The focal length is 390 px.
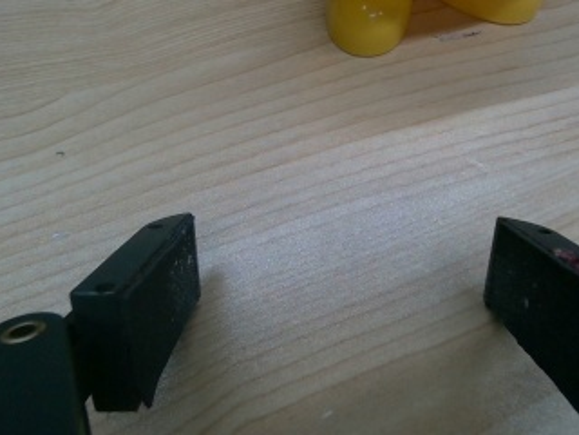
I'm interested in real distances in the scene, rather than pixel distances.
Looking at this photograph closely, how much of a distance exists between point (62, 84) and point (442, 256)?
0.464 feet

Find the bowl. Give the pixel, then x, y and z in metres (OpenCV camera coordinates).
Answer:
[370,22], at (0.029, -0.069, 0.138)

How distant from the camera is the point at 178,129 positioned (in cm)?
13.1

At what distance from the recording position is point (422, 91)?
0.449 feet

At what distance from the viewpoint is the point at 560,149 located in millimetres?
123

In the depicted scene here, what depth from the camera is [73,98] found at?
13.9 centimetres

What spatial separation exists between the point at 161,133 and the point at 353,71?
0.234ft

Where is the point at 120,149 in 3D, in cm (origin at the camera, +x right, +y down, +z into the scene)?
(-5.4, -2.2, 12.8)

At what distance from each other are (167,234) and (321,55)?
100mm

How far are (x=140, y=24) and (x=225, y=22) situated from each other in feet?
0.111

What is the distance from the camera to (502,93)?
0.136 meters

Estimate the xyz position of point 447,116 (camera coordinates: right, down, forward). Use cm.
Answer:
(5.4, -3.4, 13.1)

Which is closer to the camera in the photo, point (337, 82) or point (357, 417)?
point (357, 417)

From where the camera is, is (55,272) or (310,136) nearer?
(55,272)

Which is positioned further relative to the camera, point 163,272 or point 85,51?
point 85,51

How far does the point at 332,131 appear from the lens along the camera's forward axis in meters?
0.129

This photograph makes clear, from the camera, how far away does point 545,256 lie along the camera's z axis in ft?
0.229

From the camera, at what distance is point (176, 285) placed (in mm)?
80
